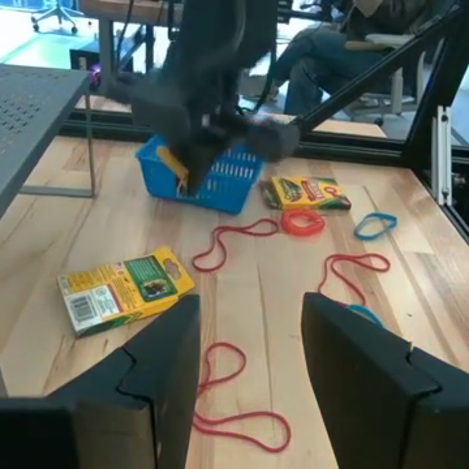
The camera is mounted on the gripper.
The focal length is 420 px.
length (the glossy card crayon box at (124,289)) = 114 mm
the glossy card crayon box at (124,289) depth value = 396 mm
